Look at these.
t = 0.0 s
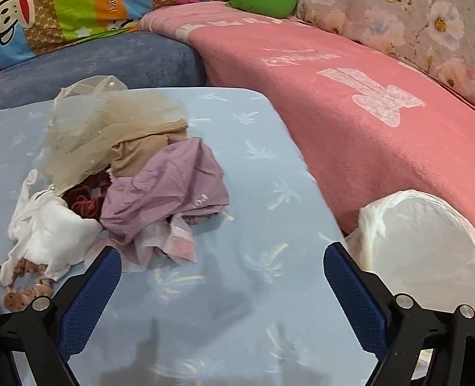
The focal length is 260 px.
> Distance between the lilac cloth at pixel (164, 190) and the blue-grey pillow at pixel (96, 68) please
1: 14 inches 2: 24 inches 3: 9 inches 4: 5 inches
2
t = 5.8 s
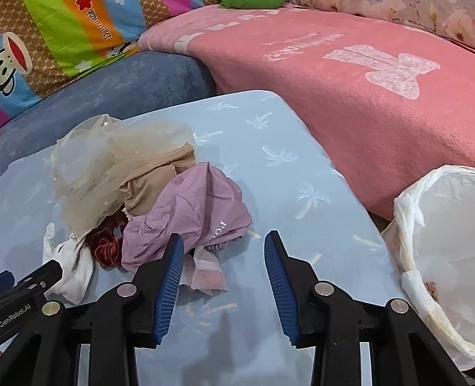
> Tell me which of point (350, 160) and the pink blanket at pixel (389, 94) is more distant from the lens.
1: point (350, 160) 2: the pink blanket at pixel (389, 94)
1
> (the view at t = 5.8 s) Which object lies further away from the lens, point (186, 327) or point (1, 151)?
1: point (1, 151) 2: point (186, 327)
1
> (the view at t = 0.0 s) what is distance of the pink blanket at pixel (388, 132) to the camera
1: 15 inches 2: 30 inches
1
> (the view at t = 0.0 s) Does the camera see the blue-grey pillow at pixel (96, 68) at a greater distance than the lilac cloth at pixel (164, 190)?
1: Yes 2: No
1
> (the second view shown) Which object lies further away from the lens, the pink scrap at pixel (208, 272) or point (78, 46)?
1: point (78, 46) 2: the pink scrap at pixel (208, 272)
1
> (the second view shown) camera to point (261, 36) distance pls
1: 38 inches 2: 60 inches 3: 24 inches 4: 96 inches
3
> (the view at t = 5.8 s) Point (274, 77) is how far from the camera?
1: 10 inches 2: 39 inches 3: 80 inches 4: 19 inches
4
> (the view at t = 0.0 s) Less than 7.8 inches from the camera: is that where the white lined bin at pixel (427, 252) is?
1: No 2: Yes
1
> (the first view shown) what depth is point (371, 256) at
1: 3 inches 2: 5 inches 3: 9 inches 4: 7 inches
3
